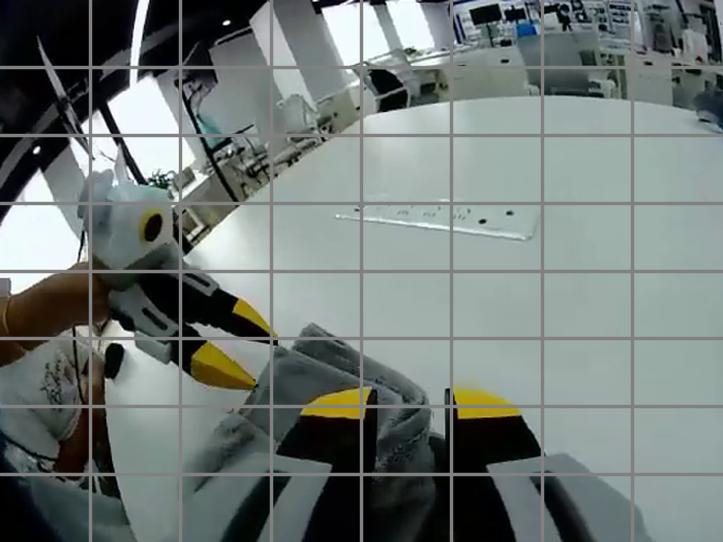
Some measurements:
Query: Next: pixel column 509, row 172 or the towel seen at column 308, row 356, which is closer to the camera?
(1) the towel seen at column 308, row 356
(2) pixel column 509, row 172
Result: 1
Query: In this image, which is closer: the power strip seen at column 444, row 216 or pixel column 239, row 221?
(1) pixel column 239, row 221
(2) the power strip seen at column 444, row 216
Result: 2
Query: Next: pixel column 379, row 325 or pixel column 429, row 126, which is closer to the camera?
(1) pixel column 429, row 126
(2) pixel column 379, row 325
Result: 2
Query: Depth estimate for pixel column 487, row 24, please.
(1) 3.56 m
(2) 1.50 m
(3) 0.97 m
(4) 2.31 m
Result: 1
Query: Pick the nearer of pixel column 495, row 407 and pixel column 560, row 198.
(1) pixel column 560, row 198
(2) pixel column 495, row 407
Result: 2
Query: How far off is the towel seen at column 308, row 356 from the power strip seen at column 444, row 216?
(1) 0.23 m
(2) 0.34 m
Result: 1
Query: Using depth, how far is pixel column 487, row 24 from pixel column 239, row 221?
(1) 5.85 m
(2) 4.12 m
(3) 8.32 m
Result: 1
